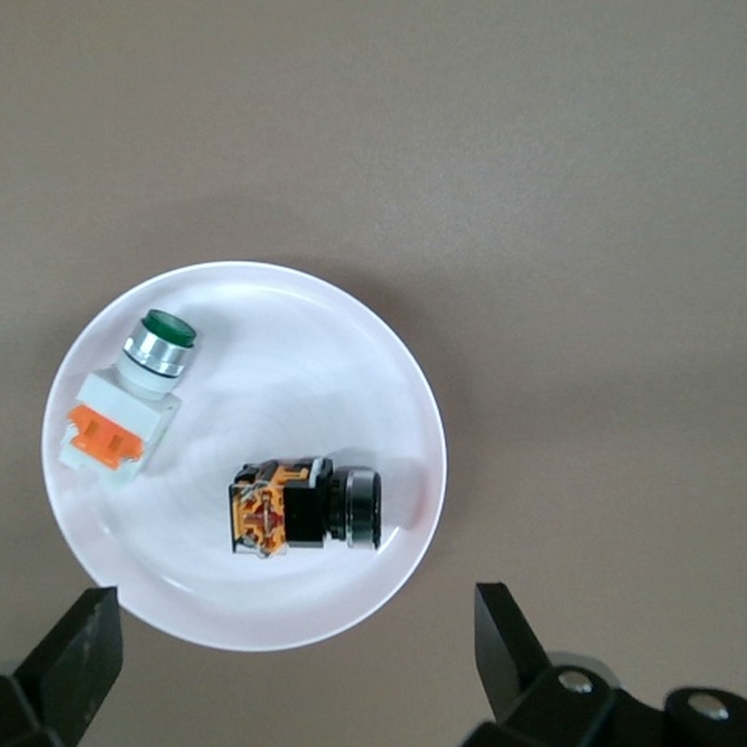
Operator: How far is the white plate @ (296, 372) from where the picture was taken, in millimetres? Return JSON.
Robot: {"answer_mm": 282}
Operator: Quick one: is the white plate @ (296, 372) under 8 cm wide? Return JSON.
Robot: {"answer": false}
